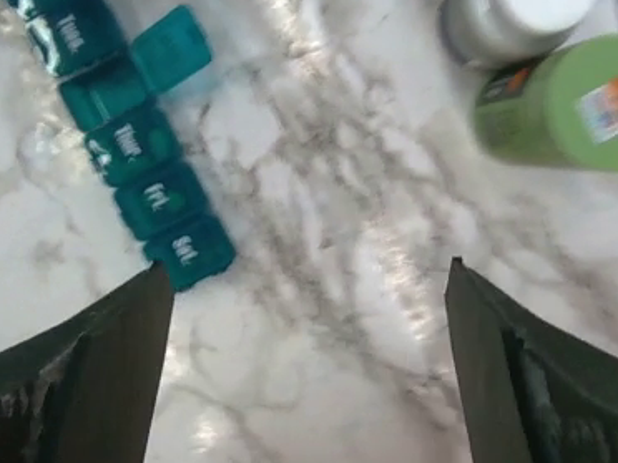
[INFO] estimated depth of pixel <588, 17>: 12.7 in
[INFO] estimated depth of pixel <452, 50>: 12.3 in
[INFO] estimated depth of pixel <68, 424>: 3.6 in
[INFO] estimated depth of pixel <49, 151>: 13.0 in
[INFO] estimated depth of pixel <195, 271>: 12.3 in
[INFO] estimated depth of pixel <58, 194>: 13.1 in
